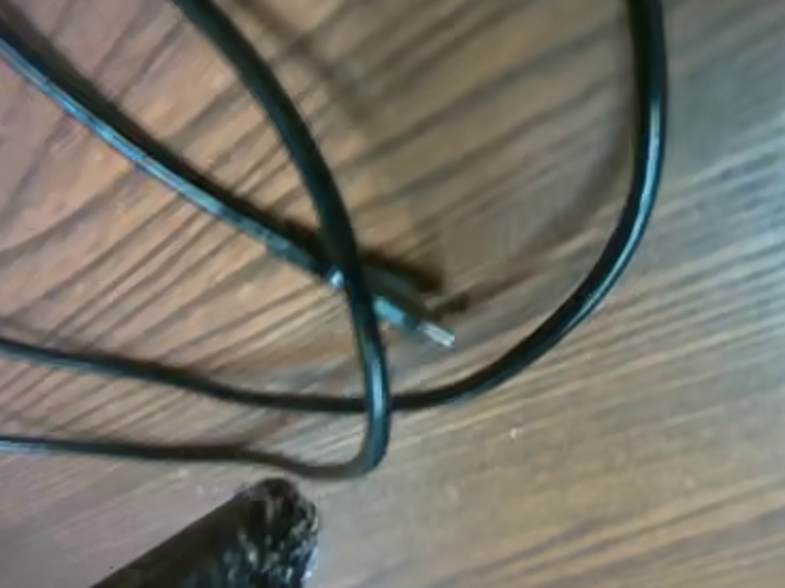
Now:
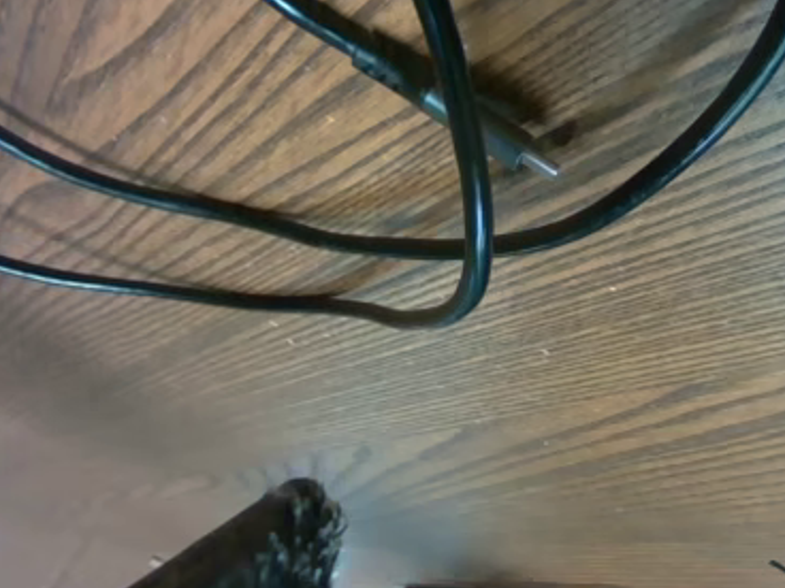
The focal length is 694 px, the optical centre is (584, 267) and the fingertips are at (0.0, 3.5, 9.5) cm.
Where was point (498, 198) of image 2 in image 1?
[397, 360]
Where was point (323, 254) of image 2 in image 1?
[233, 408]
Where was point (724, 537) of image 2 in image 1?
out of view
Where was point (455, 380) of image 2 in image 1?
[367, 523]
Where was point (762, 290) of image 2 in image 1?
[647, 431]
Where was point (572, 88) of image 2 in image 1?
[464, 267]
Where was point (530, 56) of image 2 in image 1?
[426, 241]
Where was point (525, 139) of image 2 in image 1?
[420, 311]
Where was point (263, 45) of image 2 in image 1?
[184, 228]
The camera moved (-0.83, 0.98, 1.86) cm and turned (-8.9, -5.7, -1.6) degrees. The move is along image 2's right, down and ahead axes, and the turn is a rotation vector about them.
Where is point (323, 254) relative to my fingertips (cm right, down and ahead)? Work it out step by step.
Same point in image 1: (233, 408)
Lens distortion: small
With the camera's turn undone = (233, 408) rotated by (8.9, 5.7, 1.6) degrees = (319, 286)
Disparity in y = 286 - 254 = 32 px
Pixels from centre = 286 - 267 = 19 px
Depth = (focal length · move down - pixels from centre · move ahead) / disparity = (694 · 0.98 - 19 · 1.86) / 32 = (680.12 - 35.34) / 32 = 644.78 / 32 = 20.1 cm
Right of the camera = (x - centre x) · depth / focal length = (323 - 584) · 20.1 / 694 = -7.6 cm
Down from the camera = (y - centre y) · depth / focal length = (254 - 267) · 20.1 / 694 = -0.4 cm
From the fingertips = (right, down, depth) - fingertips = (-7.6, -0.4, 20.1) - (0.0, 3.5, 9.5) = (-7.6, -3.9, 10.6) cm
Between the fingers? no
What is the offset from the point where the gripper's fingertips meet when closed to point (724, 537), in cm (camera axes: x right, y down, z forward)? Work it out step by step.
Same point in image 1: out of view, so can't triangulate
Estimated depth ≈ 29.9 cm
Right of the camera = (x - centre x) · depth / focal length = (724 - 584) · 29.9 / 694 = 6.0 cm
Down from the camera = (y - centre y) · depth / focal length = (537 - 267) · 29.9 / 694 = 11.6 cm
From the fingertips = (right, down, depth) - fingertips = (6.0, 11.6, 29.9) - (0.0, 3.5, 9.5) = (6.0, 8.1, 20.4) cm
Between the fingers? no
